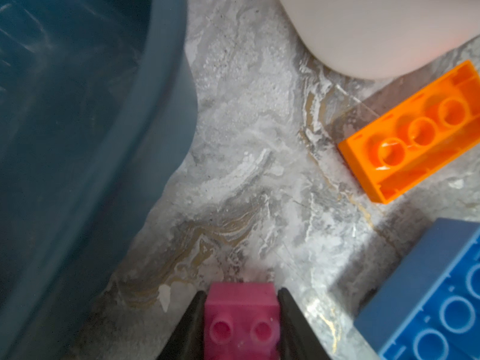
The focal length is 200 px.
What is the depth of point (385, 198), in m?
0.089
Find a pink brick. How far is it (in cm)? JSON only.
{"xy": [242, 306], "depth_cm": 8.1}
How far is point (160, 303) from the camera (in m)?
0.103
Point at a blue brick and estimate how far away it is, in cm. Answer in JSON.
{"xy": [458, 293], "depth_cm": 8.3}
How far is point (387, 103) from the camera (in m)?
0.102
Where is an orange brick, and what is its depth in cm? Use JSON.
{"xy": [450, 115], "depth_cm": 9.5}
